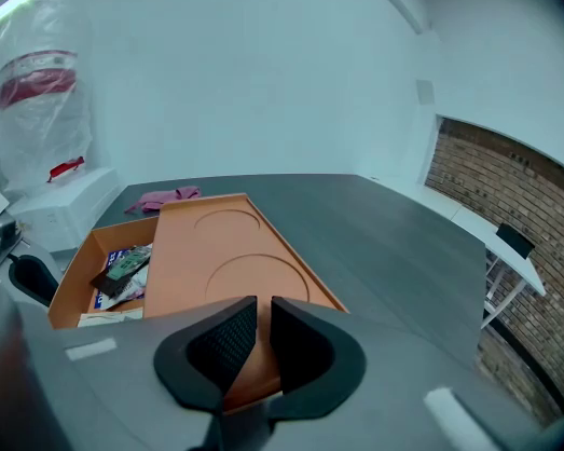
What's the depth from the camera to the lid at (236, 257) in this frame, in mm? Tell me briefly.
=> The lid at (236, 257) is at a depth of 144 mm.
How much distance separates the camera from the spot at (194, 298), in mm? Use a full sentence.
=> The distance from the camera to the spot at (194, 298) is 107 mm.
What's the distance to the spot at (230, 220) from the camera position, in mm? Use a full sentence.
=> The spot at (230, 220) lies at roughly 191 mm from the camera.
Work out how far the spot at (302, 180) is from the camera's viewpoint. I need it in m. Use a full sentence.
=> From the viewpoint of this photo, the spot at (302, 180) is 0.64 m away.
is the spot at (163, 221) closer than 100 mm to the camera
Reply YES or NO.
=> NO
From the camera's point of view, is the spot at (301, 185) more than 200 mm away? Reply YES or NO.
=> YES
